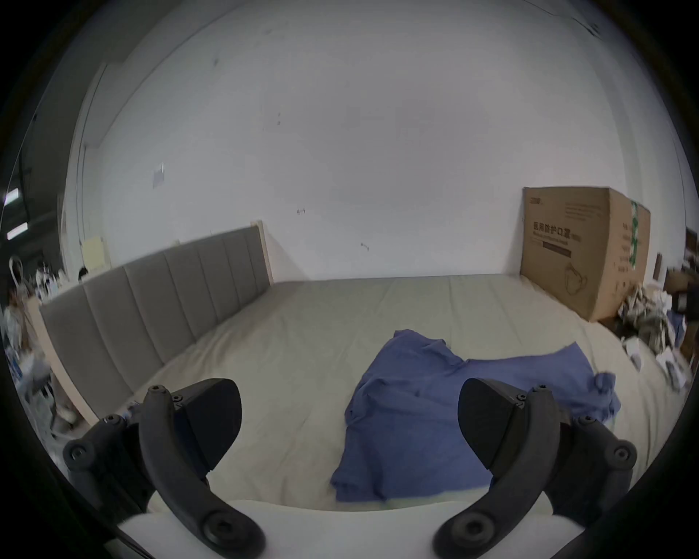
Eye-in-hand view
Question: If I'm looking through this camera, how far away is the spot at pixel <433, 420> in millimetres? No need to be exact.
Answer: 299 millimetres.

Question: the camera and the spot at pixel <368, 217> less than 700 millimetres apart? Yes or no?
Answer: No.

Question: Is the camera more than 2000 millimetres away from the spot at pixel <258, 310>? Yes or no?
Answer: No.

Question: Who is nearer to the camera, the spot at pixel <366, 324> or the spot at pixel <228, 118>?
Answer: The spot at pixel <366, 324>.

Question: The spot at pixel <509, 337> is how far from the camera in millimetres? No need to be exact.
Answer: 474 millimetres.

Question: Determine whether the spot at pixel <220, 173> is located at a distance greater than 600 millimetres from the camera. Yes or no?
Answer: Yes.

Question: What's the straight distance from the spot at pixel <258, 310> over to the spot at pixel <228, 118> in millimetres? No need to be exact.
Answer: 1257 millimetres.

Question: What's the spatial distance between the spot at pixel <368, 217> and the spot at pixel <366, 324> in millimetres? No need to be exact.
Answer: 589 millimetres.

